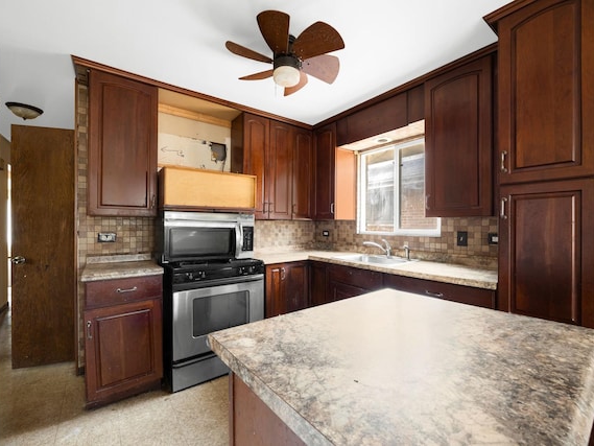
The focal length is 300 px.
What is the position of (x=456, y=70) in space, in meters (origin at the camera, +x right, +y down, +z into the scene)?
(1.17, -1.12, 2.17)

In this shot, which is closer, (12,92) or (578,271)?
(578,271)

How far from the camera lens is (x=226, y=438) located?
5.62 feet

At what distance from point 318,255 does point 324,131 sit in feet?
4.78

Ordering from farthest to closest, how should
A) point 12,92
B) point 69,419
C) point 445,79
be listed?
point 12,92 > point 445,79 > point 69,419

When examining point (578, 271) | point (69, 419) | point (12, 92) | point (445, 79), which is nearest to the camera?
point (578, 271)

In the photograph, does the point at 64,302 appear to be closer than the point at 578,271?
No

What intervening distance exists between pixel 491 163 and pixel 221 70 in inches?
81.1

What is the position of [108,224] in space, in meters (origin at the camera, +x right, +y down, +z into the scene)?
(-1.62, 0.01, 2.52)

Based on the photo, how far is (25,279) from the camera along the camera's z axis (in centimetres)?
258

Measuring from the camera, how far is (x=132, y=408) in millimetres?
1984

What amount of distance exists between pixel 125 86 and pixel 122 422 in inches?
94.6

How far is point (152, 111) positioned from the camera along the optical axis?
2.46 meters

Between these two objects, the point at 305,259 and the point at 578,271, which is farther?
the point at 305,259

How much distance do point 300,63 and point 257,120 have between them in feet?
4.48

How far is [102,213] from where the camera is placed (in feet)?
7.42

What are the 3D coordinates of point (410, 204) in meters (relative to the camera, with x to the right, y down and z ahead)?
(1.16, -0.19, 3.03)

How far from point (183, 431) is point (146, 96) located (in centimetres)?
245

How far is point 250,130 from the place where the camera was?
3.09 m

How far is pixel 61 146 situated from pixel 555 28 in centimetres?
367

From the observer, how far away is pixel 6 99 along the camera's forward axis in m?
2.82

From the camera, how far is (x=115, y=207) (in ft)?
7.58

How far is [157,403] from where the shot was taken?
2.04 m
